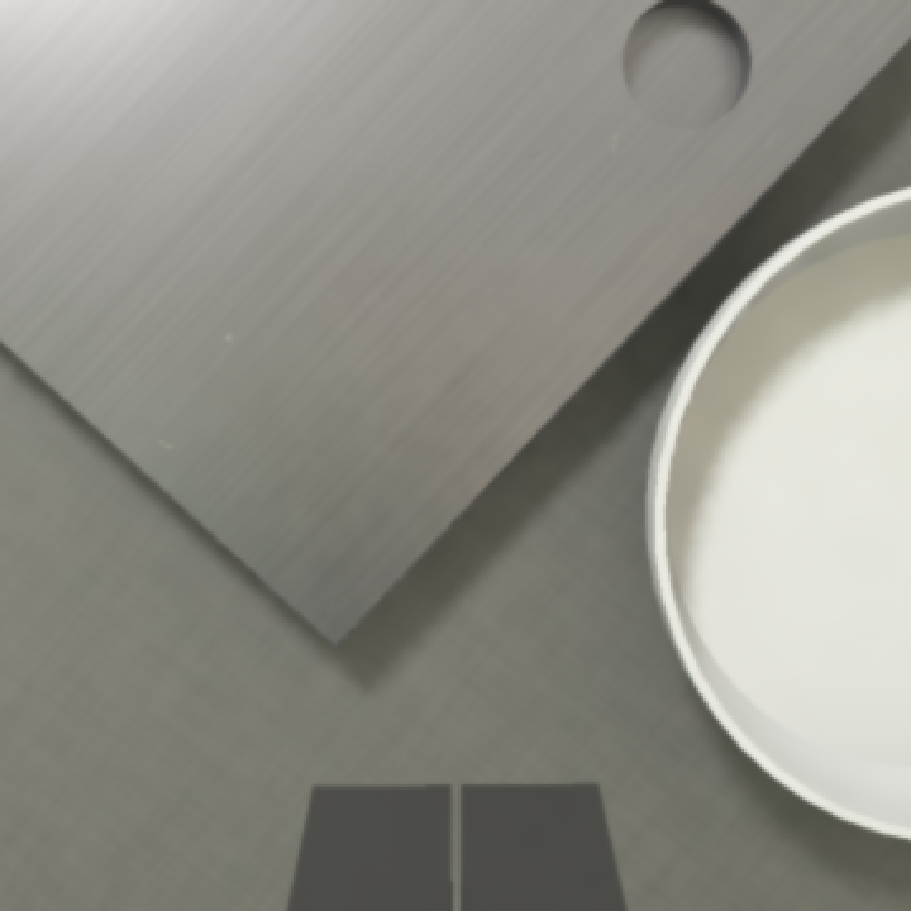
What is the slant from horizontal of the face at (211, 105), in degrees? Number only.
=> 0
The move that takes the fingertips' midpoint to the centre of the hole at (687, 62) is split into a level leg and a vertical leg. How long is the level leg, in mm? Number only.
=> 94
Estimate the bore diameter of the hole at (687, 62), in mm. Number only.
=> 17
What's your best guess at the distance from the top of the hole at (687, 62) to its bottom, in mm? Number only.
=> 5
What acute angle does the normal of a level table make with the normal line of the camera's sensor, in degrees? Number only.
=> 6
